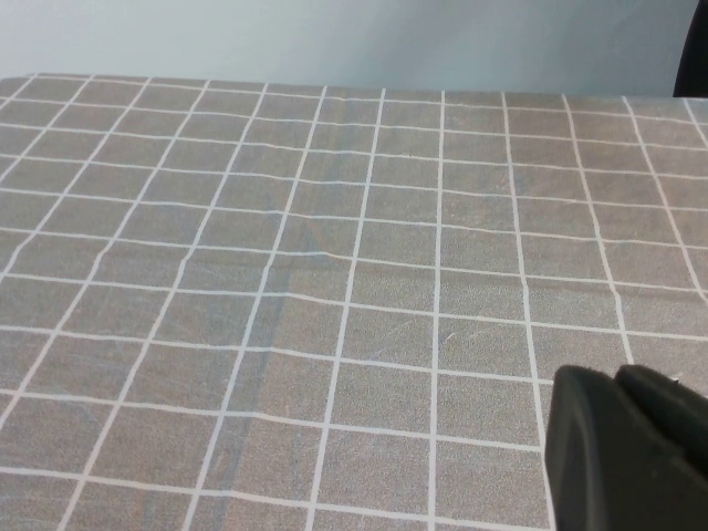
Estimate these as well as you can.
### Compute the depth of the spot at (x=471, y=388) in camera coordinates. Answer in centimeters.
roughly 36.7 cm

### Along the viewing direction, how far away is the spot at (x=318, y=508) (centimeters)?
roughly 31.4 cm

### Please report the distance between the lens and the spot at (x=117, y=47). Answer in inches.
roughly 28.3 in

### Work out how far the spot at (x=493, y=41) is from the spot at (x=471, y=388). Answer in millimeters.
roughly 443 mm

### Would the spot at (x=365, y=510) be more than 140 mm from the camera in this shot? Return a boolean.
true

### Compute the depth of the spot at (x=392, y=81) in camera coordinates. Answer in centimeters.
roughly 72.2 cm

